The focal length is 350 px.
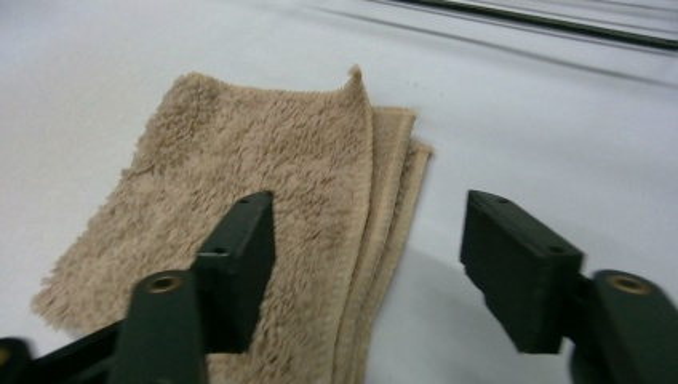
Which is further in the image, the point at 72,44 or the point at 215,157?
the point at 72,44

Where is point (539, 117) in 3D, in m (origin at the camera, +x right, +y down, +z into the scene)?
(0.095, -0.035, 0.162)

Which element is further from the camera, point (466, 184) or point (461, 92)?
point (461, 92)

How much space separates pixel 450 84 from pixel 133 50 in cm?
22.5

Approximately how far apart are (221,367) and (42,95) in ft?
0.810

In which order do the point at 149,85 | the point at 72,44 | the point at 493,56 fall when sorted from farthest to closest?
the point at 72,44
the point at 149,85
the point at 493,56

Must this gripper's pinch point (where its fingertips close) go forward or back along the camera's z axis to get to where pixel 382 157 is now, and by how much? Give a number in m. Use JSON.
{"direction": "forward", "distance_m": 0.033}

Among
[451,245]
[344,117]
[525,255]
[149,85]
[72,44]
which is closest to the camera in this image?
[525,255]

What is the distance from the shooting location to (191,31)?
25.3cm

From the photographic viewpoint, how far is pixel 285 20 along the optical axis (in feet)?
0.788

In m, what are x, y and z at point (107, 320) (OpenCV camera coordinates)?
(-0.077, 0.043, 0.116)

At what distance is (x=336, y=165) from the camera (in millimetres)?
148

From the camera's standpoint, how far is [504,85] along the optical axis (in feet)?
0.578

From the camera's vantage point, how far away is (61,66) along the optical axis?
256 millimetres

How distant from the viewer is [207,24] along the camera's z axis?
25.4 centimetres

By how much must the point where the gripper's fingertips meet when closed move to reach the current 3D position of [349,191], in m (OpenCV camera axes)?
(-0.004, -0.009, 0.028)

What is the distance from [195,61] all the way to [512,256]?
22.9 cm

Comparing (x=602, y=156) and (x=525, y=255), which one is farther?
(x=602, y=156)

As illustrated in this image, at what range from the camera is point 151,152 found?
171mm

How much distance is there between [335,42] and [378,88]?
0.172 ft

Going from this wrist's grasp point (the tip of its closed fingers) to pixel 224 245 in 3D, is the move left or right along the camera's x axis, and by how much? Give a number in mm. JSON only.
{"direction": "left", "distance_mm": 32}

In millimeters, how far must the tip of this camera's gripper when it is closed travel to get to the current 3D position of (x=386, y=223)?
25

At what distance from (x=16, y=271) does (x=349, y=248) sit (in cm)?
16.1

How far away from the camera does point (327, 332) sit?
0.117m

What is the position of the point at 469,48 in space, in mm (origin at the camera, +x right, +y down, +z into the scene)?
(74, -81, 194)

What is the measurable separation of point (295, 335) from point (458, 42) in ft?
0.587

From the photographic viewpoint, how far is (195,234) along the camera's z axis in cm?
13.7
